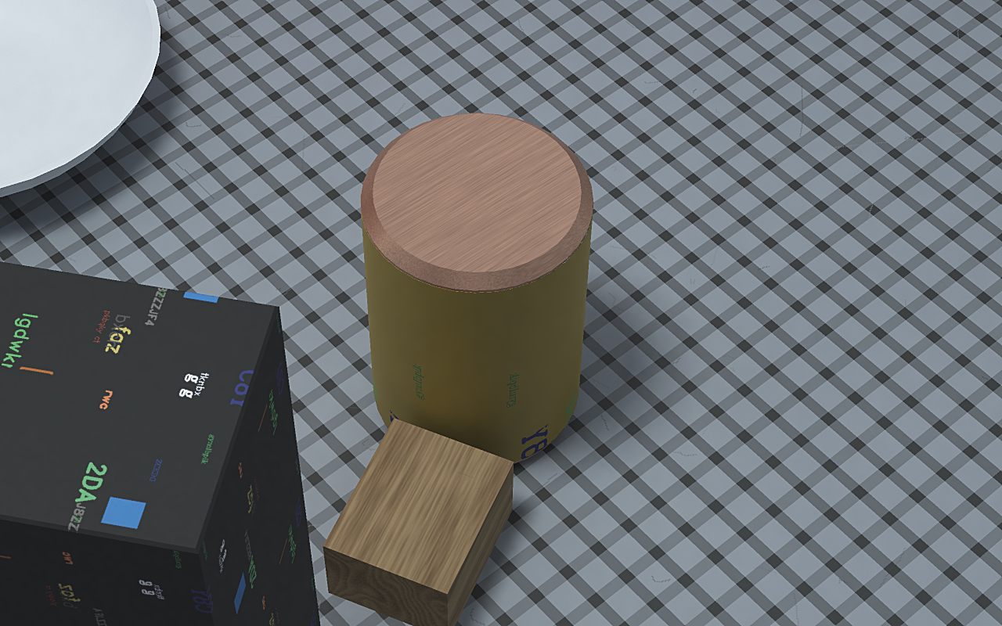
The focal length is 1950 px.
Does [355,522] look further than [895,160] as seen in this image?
No

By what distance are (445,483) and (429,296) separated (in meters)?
0.073

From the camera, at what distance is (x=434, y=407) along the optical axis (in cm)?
65.2

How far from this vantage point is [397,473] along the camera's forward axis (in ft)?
2.119

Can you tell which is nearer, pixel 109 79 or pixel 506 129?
pixel 506 129

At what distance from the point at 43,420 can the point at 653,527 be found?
0.277m

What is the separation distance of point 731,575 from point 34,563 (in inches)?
11.17

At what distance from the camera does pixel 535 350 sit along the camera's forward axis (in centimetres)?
63.2

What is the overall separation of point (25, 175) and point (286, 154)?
0.349 feet

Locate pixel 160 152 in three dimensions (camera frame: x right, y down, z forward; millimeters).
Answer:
(-135, -63, 771)

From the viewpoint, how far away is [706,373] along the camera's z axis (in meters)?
0.710

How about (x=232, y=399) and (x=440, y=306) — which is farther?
(x=440, y=306)

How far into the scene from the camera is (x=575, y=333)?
0.650 m

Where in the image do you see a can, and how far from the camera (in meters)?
(477,280), 0.597 meters

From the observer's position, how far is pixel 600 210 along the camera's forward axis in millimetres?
756

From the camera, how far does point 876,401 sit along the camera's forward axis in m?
0.703

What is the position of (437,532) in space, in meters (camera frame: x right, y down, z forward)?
(-0.021, 0.071, 0.632)

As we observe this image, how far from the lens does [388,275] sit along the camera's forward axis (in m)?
0.611
